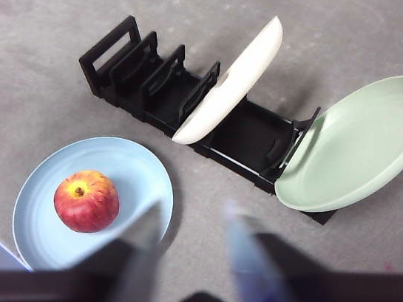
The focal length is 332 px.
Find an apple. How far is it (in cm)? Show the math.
Pixel: (86, 201)
Edges: (73, 174), (101, 230)
Size in pixels = sqrt((101 - 73)**2 + (230 - 174)**2) = 63 px
True size ~ 7.4 cm
Depth = focal length * true size / size in pixels = 332 * 7.4 / 63 = 39.0 cm
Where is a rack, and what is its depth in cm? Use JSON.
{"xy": [150, 77], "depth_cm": 46.2}
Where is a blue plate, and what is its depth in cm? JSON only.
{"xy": [139, 174], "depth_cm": 46.3}
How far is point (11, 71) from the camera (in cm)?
57.3
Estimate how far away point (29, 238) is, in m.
0.412
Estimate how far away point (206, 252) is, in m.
0.414
